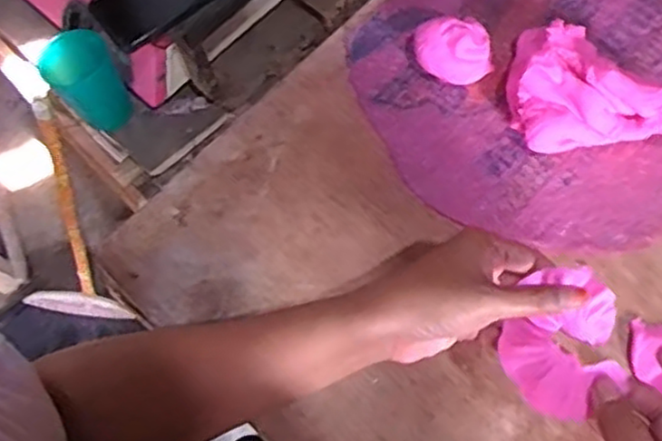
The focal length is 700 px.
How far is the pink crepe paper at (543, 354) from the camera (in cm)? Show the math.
Edges: (565, 267), (565, 421)
Real size: about 9.2 cm
Apparent size = 421 - 267 = 154 px
Depth = focal length * real size / apparent size = 700 * 9.2 / 154 = 41.8 cm
